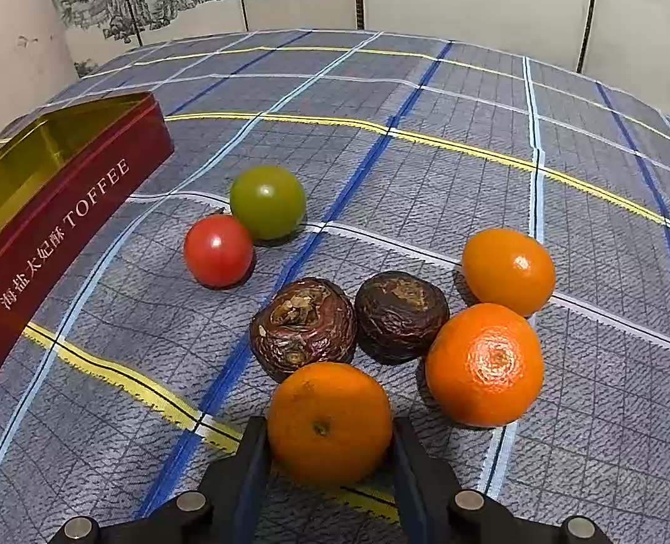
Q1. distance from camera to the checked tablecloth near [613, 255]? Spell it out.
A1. one hundred seventy-four millimetres

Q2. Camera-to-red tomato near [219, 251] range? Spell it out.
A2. one hundred fifty-five millimetres

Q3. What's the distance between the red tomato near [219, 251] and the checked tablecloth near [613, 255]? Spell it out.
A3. two hundred three millimetres

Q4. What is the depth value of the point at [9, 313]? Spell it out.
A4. one hundred fifty-three millimetres

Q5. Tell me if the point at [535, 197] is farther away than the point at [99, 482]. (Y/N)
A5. Y

